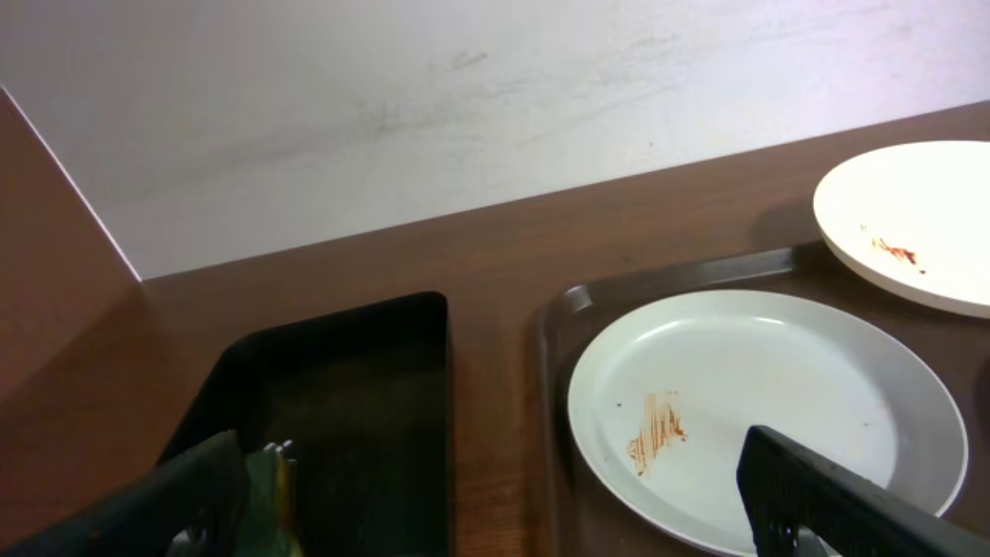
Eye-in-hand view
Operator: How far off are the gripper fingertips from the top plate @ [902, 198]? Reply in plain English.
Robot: Straight-line range from the fingertips to the top plate @ [902, 198]: 44.8 centimetres.
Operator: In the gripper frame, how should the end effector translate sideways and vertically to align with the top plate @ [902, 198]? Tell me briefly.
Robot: It's 32.0 centimetres right and 4.3 centimetres down.
